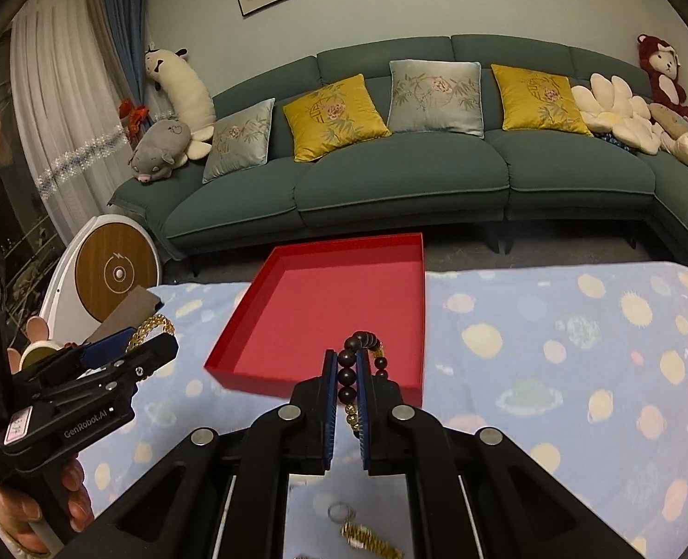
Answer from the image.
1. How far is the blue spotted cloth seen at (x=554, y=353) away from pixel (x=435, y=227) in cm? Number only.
100.9
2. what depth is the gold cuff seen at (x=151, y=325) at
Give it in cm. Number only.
18.3
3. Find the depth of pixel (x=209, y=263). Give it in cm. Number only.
147.8
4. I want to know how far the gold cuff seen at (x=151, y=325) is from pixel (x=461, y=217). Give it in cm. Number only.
92.3
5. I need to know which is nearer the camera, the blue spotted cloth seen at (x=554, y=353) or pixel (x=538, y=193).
blue spotted cloth seen at (x=554, y=353)
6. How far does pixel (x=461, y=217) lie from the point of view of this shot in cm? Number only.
88.7
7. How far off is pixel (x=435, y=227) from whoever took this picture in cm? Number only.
119.1
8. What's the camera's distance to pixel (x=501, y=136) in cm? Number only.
86.3
